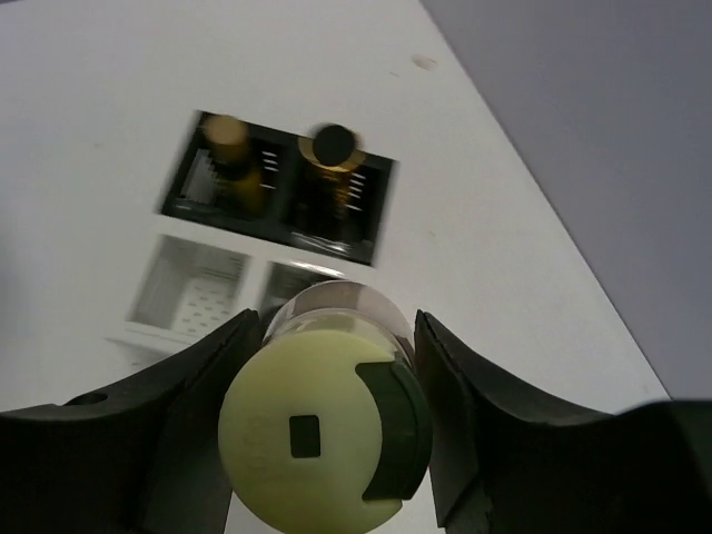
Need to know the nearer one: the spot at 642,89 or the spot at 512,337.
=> the spot at 642,89
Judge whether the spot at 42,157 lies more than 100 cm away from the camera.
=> no
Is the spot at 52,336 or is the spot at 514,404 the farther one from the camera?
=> the spot at 52,336
